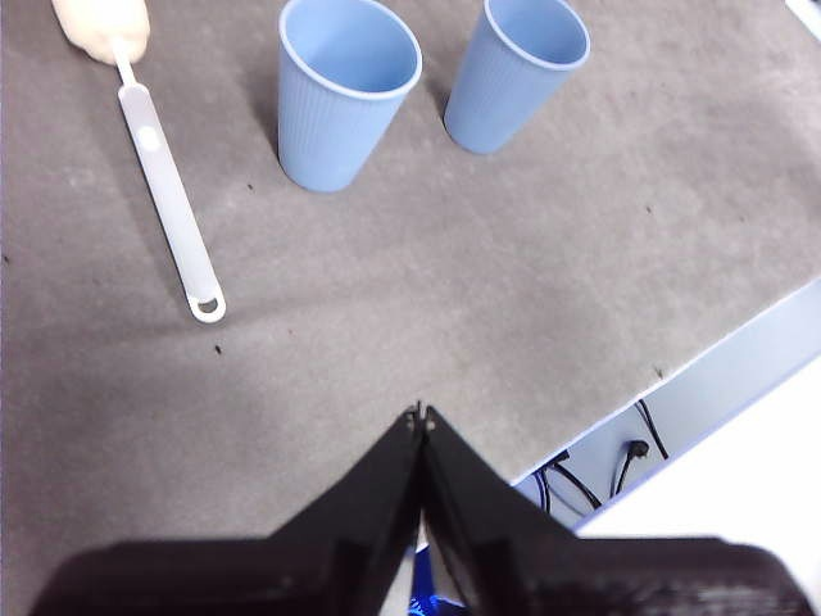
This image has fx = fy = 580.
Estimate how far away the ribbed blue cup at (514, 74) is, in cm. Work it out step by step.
Actual span: about 6.8 cm
Endpoints: (463, 56), (554, 89)
Apparent span = sqrt((554 - 463)^2 + (89 - 56)^2) = 97 px
Distance from the camera = focal length * actual span / apparent span = 580 * 6.8 / 97 = 40.7 cm
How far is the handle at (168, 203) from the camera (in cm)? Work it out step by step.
Actual span: about 1.9 cm
Endpoints: (157, 207), (186, 197)
Apparent span = sqrt((186 - 157)^2 + (207 - 197)^2) = 31 px
Distance from the camera = focal length * actual span / apparent span = 580 * 1.9 / 31 = 35.5 cm
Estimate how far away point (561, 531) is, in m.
0.079
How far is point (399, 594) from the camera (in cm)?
10.1
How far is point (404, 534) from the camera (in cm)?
10.3
